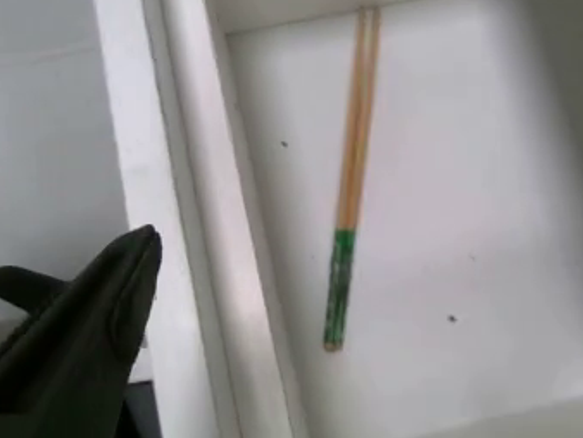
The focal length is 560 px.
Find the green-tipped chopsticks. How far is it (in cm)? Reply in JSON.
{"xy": [351, 173], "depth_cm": 36.6}
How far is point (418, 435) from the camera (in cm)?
33.0
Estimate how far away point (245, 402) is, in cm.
20.4
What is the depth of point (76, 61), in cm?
80.0
